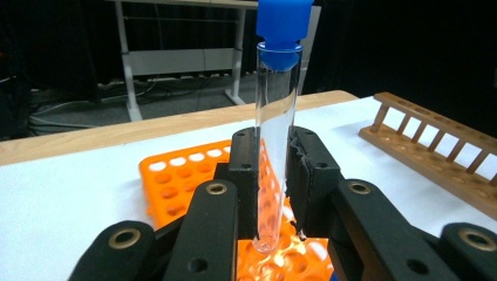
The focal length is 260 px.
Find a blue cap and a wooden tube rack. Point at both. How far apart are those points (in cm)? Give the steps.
Blue cap: at (284, 14), depth ≈ 6.2 cm
Wooden tube rack: at (456, 177), depth ≈ 38.0 cm
Offset across the image ≈ 31.6 cm
Depth offset = 38.0 - 6.2 = 31.8 cm
Straight-line distance = √(offset across the image² + depth offset²) = √(31.6² + 31.8²) = 44.8 cm
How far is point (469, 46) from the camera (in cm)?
85.0
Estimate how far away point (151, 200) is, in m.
0.24
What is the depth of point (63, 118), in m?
1.55
